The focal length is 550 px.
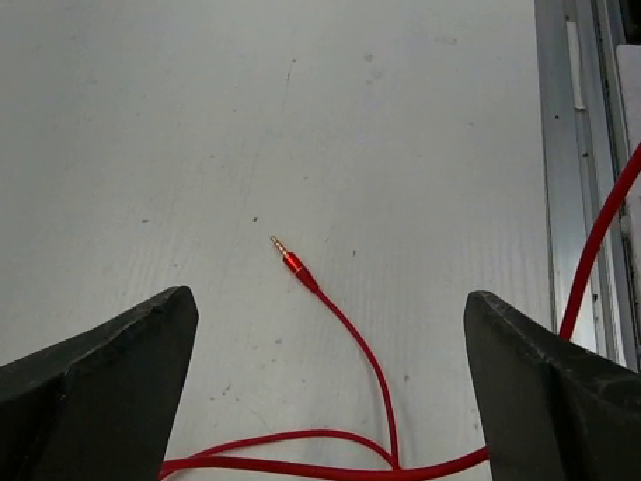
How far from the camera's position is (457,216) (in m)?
0.297

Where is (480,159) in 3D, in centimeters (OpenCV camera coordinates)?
(9.2, -4.7, 31.2)

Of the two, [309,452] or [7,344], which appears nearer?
[309,452]

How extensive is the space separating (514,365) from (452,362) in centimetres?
16.5

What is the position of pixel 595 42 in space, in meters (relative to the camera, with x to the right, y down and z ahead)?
(0.178, -0.128, 0.345)

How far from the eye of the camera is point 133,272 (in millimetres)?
302

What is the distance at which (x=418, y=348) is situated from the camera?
268mm

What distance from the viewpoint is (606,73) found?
33.6cm

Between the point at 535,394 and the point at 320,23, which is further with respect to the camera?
the point at 320,23

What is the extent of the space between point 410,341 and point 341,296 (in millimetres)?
42

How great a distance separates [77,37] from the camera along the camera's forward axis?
1.273 ft

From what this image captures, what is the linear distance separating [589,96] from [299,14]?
19.6 centimetres

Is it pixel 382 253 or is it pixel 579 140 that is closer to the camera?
pixel 382 253

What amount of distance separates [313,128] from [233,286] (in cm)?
10.8

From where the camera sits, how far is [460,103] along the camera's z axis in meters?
0.330

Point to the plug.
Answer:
[289,260]

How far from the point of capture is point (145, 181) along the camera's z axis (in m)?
0.328

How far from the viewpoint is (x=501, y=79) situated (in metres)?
0.335
